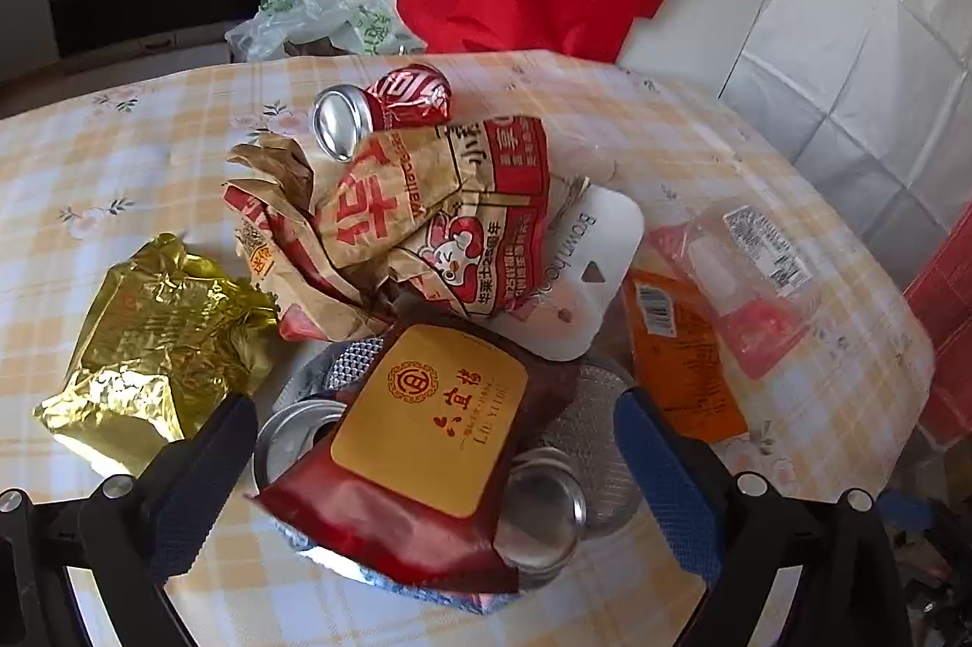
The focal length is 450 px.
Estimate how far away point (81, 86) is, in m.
1.21
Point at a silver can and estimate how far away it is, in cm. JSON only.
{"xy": [340, 117], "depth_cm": 28.3}
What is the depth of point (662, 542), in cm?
16.7
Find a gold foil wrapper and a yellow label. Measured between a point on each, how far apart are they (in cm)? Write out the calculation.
Gold foil wrapper: pixel (174, 334), depth ≈ 17.7 cm
Yellow label: pixel (425, 429), depth ≈ 12.3 cm
Offset across the image ≈ 11.6 cm
Depth offset = 17.7 - 12.3 = 5.4 cm
Straight-line distance = √(offset across the image² + depth offset²) = √(11.6² + 5.4²) = 12.8 cm
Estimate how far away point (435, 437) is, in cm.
12.2
